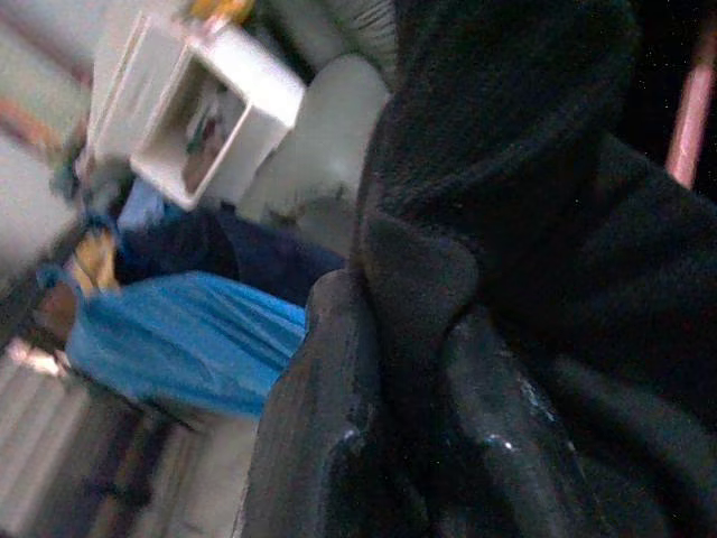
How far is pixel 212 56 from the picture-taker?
1.023 meters

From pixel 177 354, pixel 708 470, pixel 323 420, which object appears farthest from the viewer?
pixel 177 354

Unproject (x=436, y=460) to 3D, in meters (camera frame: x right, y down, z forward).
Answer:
(0.011, 0.028, 0.065)

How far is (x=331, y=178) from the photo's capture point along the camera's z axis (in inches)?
36.11

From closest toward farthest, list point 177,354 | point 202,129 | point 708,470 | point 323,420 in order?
1. point 323,420
2. point 708,470
3. point 177,354
4. point 202,129

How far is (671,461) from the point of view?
0.088 m

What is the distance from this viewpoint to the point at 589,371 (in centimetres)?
9.4

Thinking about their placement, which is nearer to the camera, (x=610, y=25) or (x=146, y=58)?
(x=610, y=25)

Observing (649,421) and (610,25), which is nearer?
(610,25)

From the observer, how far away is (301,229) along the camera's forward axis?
3.313 ft

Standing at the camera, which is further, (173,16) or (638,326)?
(173,16)

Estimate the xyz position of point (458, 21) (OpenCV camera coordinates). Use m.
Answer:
(0.014, -0.034, 0.062)

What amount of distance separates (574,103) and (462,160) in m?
0.019

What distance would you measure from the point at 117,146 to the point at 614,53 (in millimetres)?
1261

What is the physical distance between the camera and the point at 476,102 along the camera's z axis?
0.210 ft

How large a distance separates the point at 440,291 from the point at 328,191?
34.35 inches

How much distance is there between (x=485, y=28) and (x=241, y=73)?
1.147 m

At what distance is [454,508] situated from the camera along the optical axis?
0.061 m

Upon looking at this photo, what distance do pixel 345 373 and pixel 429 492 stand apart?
2.4cm

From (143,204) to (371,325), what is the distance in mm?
1318

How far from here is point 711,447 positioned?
3.54 inches

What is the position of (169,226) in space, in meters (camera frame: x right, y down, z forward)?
(-0.361, -0.078, 0.850)

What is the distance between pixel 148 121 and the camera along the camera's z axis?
3.604 feet
